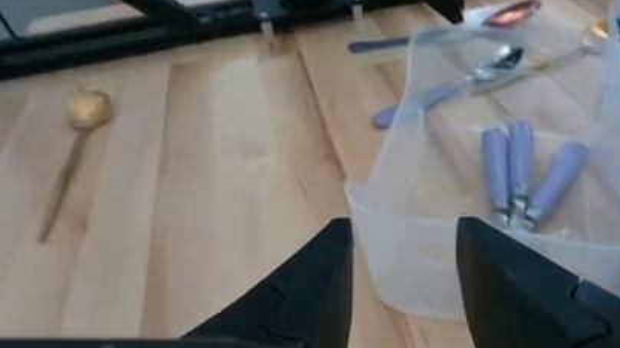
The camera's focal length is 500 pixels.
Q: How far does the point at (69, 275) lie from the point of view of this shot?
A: Close to 335 mm.
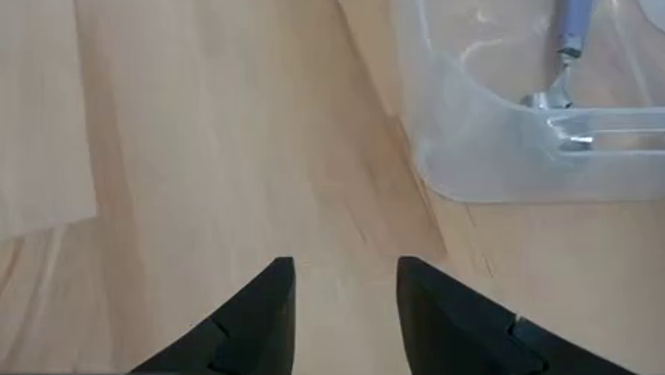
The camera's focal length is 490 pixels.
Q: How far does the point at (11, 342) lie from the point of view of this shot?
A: Close to 180 mm.
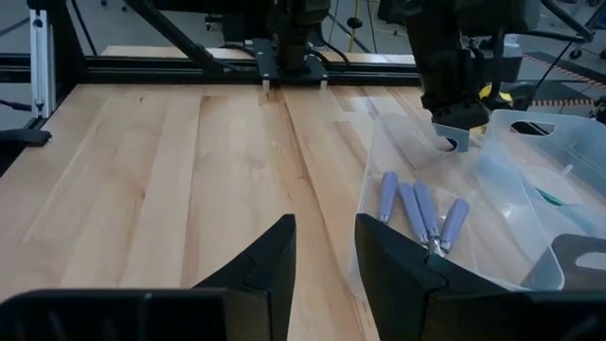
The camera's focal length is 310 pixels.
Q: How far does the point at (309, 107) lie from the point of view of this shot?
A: Close to 508 mm.
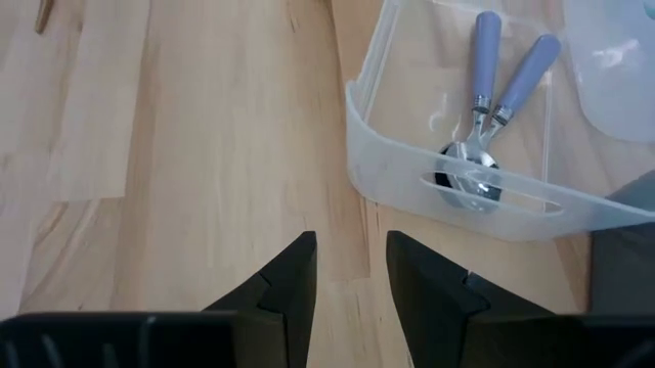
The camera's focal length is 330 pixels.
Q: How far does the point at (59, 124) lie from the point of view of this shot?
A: Close to 211 mm.
